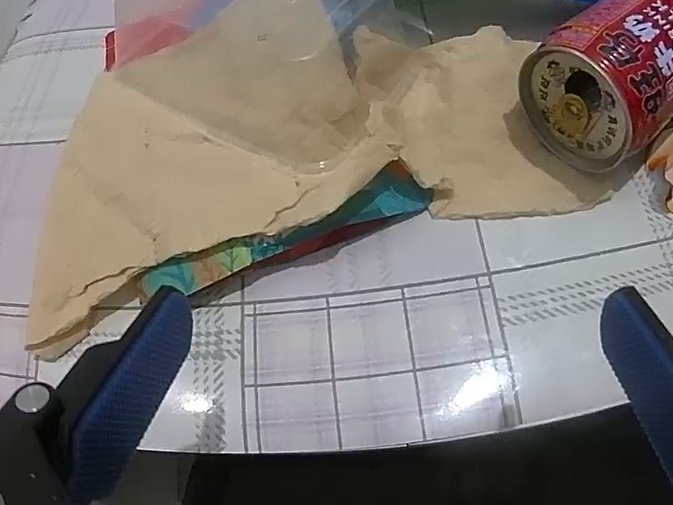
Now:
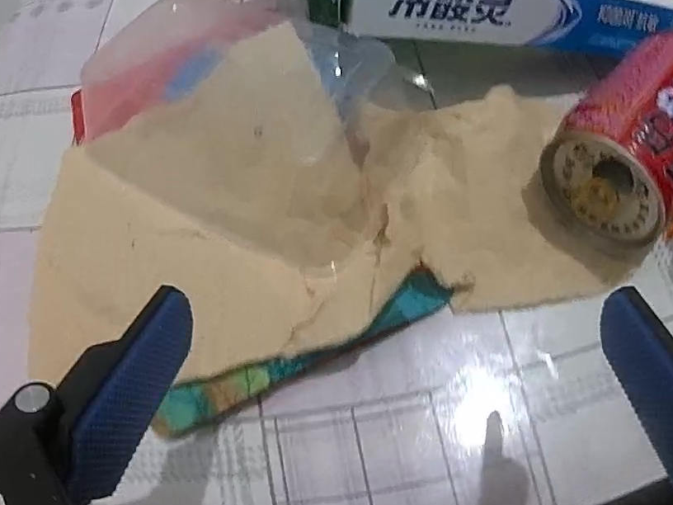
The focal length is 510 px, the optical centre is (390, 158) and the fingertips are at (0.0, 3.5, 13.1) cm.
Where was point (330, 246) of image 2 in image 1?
[321, 147]
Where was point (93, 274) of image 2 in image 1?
[108, 171]
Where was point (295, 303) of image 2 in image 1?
[283, 193]
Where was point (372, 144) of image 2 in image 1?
[363, 61]
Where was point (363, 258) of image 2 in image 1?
[349, 157]
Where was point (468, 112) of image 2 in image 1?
[458, 45]
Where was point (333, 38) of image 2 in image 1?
out of view
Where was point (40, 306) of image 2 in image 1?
[58, 201]
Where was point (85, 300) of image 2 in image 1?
[98, 193]
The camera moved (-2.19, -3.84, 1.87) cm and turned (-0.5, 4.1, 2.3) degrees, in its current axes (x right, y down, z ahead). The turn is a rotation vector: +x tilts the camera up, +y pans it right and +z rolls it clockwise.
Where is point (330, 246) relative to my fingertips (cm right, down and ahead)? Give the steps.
Same point in image 1: (321, 147)
Lens distortion: small
With the camera's turn undone = (321, 147) rotated by (0.5, -4.1, -2.3) degrees = (283, 146)
Parallax in y = 146 - 246 = -100 px
Pixels from centre = 146 - 158 = -12 px
Depth = (focal length · move down - pixels from centre · move ahead) / parallax = (510 · (-3.84) - (-12) · 1.87) / (-100) = (-1958.4 - (-22.44)) / (-100) = -1935.96 / (-100) = 19.4 cm
Right of the camera = (x - centre x) · depth / focal length = (330 - 390) · 19.4 / 510 = -2.3 cm
Down from the camera = (y - centre y) · depth / focal length = (246 - 158) · 19.4 / 510 = 3.3 cm
Offset = (right, down, depth) - fingertips = (-2.3, 3.3, 19.4) - (0.0, 3.5, 13.1) = (-2.3, -0.2, 6.3) cm
Would closing now pinch that exact spot? no
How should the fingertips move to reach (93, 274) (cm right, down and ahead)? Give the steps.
Same point in image 1: (108, 171)
Lens distortion: too large to triangulate
Depth by eye ≈ 18.2 cm
Right of the camera ≈ -12.3 cm
Down from the camera ≈ 4.8 cm
Offset = (right, down, depth) - fingertips = (-12.3, 4.8, 18.2) - (0.0, 3.5, 13.1) = (-12.3, 1.3, 5.1) cm
Would closing now pinch that exact spot? no
